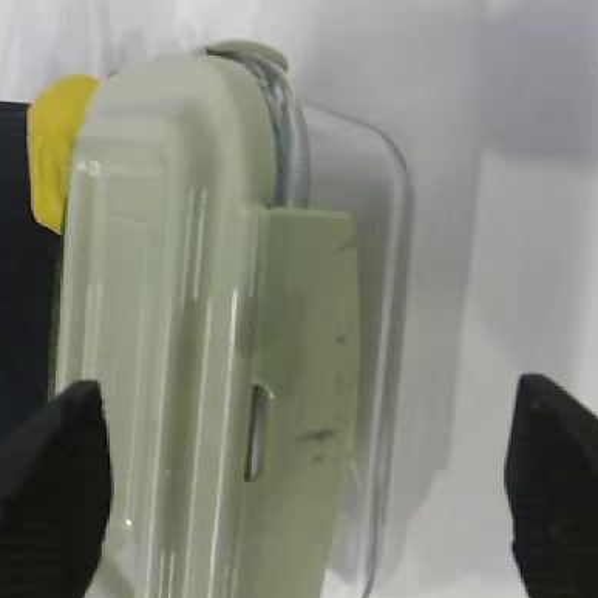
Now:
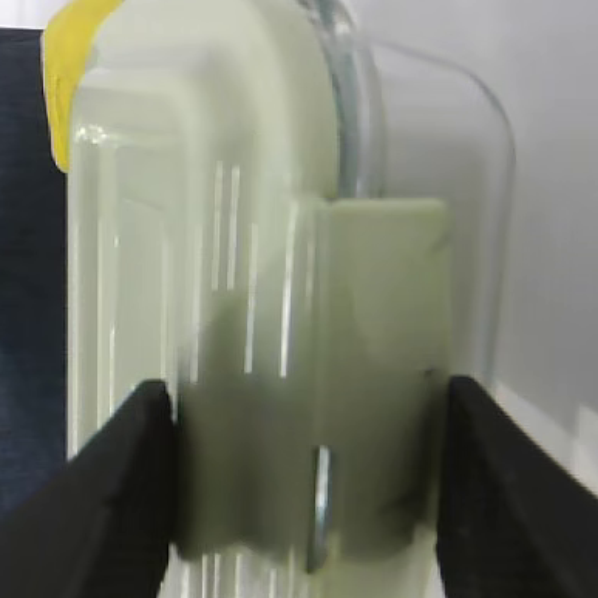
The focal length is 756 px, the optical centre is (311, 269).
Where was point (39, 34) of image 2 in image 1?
[25, 108]
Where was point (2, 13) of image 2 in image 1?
out of view
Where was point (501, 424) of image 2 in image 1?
on the gripper
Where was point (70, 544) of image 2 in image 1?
on the gripper
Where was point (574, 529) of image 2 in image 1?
on the gripper
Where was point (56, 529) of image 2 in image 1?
on the gripper
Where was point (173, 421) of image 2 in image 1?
on the gripper
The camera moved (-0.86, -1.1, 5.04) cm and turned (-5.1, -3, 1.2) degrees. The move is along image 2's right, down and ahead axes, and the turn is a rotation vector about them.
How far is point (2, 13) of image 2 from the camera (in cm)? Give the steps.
Match in image 1: out of view, so can't triangulate
Depth ≈ 55.6 cm
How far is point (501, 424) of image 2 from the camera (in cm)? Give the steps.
Match in image 1: it moves with the camera, so can't triangulate
Depth ≈ 10.0 cm
